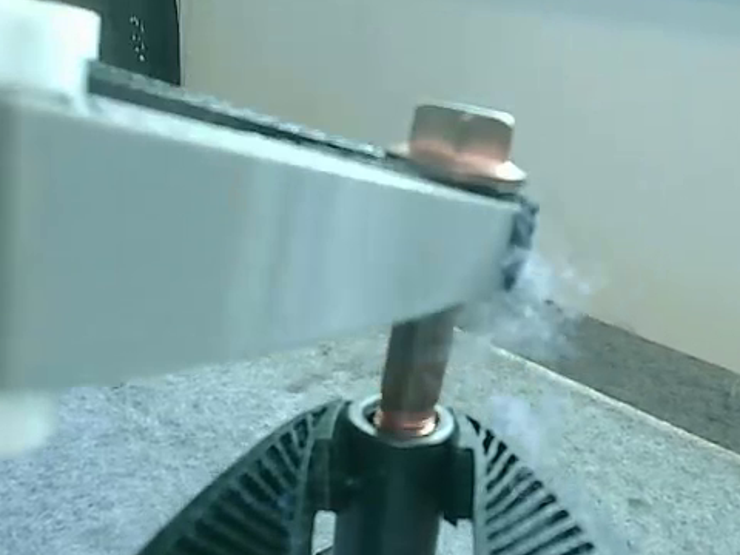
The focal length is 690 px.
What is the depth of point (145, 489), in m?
0.306
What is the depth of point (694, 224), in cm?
46.3
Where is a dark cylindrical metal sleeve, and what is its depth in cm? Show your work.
Location: (383, 554)
Endpoints: (341, 504), (440, 520)
Size in the image = sqrt((440 - 341)^2 + (520 - 504)^2) = 100 px
Real size ≈ 1.7 cm
Distance = focal length * real size / size in the image = 690 * 1.7 / 100 = 11.7 cm
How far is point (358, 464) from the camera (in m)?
0.108
